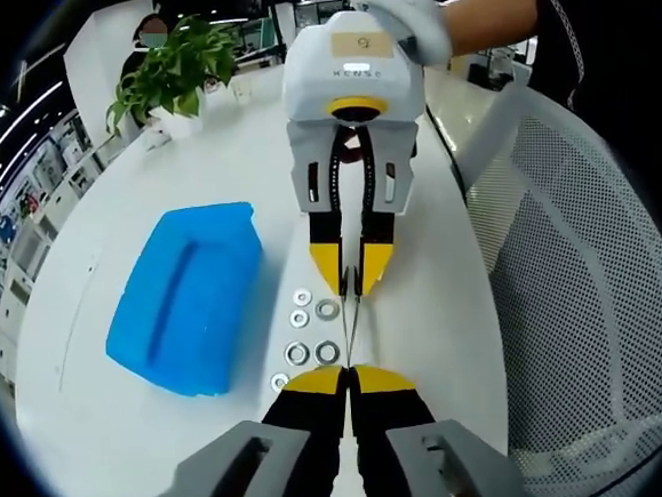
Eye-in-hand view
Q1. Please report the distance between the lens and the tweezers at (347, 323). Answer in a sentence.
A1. From where the picture was taken, the tweezers at (347, 323) are about 183 mm away.

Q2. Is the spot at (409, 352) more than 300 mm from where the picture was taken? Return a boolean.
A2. false

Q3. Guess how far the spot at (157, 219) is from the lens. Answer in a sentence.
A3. The spot at (157, 219) sits 310 mm from the camera.

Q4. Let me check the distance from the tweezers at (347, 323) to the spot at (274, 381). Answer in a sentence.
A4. Taking depth into account, the tweezers at (347, 323) and the spot at (274, 381) are 73 mm apart.

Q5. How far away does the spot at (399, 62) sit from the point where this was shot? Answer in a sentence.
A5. The spot at (399, 62) sits 72 mm from the camera.

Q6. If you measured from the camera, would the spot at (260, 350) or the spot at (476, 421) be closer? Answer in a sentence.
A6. The nearer to the camera, of the spot at (260, 350) and the spot at (476, 421), is the spot at (476, 421).

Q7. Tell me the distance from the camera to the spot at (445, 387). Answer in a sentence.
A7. From where the picture was taken, the spot at (445, 387) is about 139 mm away.

